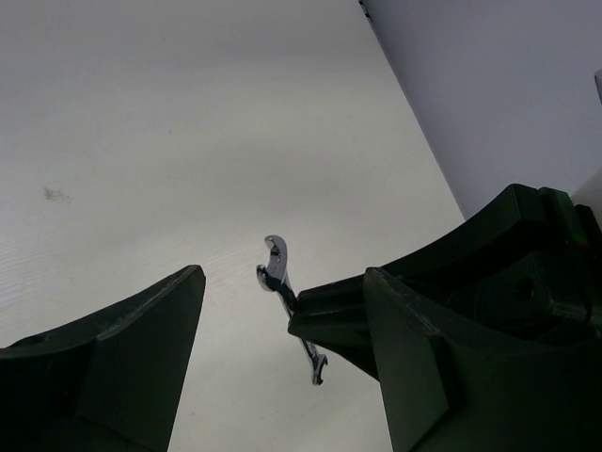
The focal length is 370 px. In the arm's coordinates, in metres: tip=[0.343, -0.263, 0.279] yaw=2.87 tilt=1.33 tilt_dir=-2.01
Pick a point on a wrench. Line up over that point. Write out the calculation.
Wrench: at (279, 273)
Going straight down, the gripper lands at: (270, 279)
Gap right in the image ≈ 0.005 m
Gap up in the image ≈ 0.004 m
Image right, in the arm's axes = (cos(yaw), sin(yaw)) = (cos(2.87), sin(2.87)) = (-0.963, 0.268)
Image up, in the arm's axes = (-sin(yaw), cos(yaw)) = (-0.268, -0.963)
Move = gap right × image right + gap up × image up = 0.005 × (-0.963, 0.268) + 0.004 × (-0.268, -0.963) = (-0.006, -0.003) m
Target = tip + move = (0.343, -0.263) + (-0.006, -0.003) = (0.337, -0.266) m
Distance to move = √((-0.006)² + (-0.003)²) = 0.007 m
Lined up before the move (within 0.02 m)? 0.007 < 0.02, so yes
